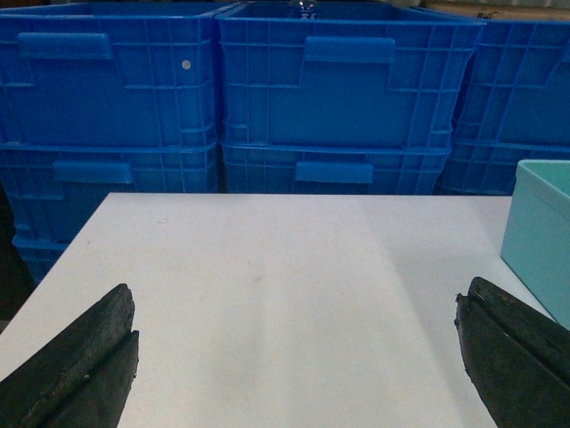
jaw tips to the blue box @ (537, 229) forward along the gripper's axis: 21.8 cm
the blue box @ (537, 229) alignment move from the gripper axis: 23.5 cm right, 12.4 cm down
